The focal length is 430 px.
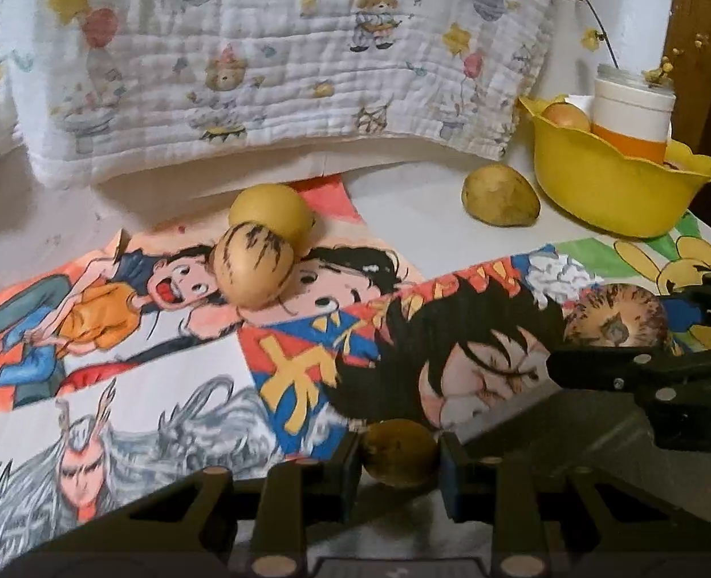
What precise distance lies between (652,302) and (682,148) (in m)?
0.360

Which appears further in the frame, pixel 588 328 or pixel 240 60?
pixel 240 60

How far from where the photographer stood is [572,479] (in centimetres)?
7.9

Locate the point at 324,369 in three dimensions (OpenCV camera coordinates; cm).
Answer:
(-1.7, 4.4, 23.0)

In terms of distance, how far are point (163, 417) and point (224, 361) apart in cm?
4.8

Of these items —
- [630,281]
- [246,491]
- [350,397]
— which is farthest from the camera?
[630,281]

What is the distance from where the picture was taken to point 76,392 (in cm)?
21.1

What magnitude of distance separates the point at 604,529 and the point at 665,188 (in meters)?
0.349

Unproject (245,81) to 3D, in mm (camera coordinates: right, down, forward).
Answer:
(-83, -153, 277)

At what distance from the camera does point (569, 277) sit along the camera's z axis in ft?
0.989

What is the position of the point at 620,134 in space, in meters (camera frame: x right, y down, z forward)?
(0.238, -0.152, 0.316)

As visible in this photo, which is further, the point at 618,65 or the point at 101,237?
the point at 618,65

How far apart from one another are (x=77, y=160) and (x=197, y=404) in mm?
169

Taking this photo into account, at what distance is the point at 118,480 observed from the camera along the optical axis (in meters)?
0.170

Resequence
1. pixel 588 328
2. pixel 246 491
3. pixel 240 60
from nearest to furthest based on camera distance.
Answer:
pixel 246 491, pixel 588 328, pixel 240 60

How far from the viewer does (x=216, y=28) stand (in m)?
0.243

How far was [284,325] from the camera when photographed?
0.252 metres

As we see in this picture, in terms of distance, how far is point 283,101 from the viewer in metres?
0.302

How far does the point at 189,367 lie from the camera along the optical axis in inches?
8.94

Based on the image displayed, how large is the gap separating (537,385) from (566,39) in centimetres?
40.5

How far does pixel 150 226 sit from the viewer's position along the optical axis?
0.332 m

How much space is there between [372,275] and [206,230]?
5.95 inches

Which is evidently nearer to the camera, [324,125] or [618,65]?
[324,125]
